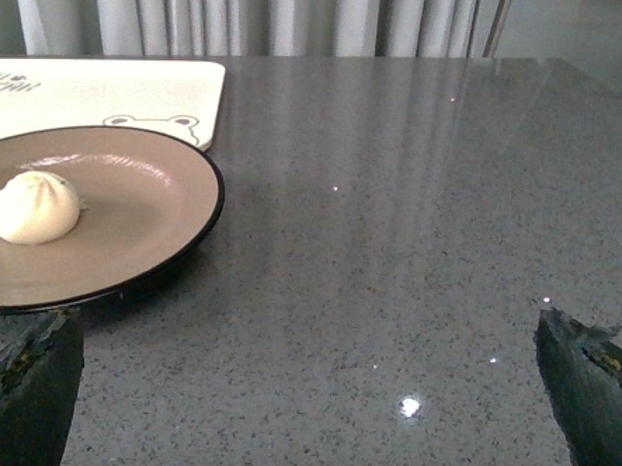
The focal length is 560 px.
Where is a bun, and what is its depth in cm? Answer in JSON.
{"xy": [37, 208], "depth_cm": 35.9}
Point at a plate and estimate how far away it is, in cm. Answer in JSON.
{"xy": [141, 208], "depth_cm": 40.7}
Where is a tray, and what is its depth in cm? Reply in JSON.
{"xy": [28, 94], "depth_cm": 66.4}
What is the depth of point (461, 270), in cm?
38.1
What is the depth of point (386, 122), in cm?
61.3
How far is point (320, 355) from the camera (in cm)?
31.1
